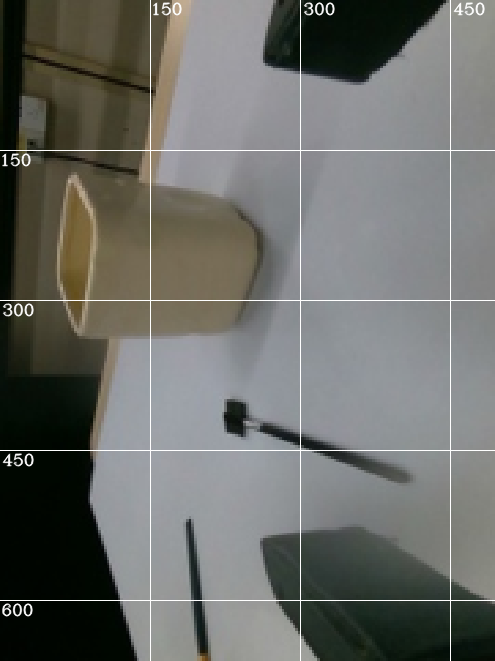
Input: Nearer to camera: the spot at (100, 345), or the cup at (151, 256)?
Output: The cup at (151, 256)
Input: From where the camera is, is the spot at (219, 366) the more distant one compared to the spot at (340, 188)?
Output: Yes
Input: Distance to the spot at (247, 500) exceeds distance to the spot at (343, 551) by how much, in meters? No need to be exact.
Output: 0.24 m
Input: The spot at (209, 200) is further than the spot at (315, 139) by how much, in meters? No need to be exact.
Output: 0.05 m
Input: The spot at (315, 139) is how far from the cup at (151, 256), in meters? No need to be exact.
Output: 0.11 m
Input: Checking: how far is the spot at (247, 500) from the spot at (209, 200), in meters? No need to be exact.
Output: 0.21 m
